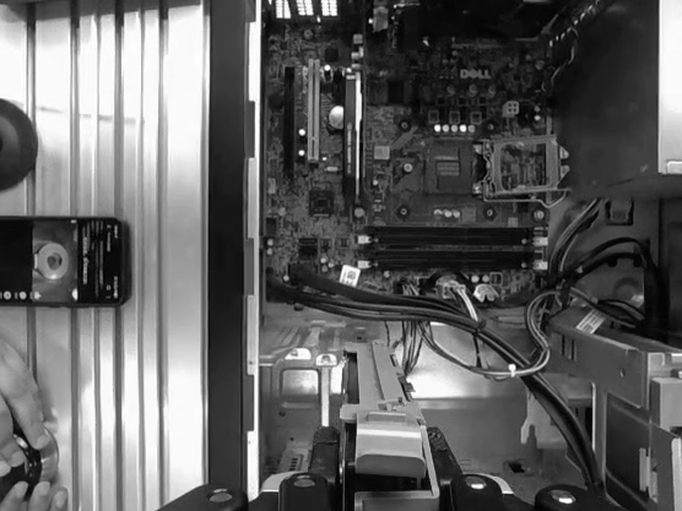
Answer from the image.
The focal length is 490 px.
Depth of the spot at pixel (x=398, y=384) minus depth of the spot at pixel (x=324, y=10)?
approx. -22 cm

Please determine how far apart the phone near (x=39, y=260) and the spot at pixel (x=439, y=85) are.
approx. 38 cm

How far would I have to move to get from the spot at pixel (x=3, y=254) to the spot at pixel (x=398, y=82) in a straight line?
approx. 38 cm

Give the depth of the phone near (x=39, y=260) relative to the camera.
approx. 43 cm

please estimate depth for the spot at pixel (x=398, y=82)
approx. 42 cm

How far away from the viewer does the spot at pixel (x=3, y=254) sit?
approx. 43 cm

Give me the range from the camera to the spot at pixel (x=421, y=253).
approx. 42 cm

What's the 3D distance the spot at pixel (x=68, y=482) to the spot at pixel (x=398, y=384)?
approx. 41 cm

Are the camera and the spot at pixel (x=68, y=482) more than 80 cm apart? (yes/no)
no

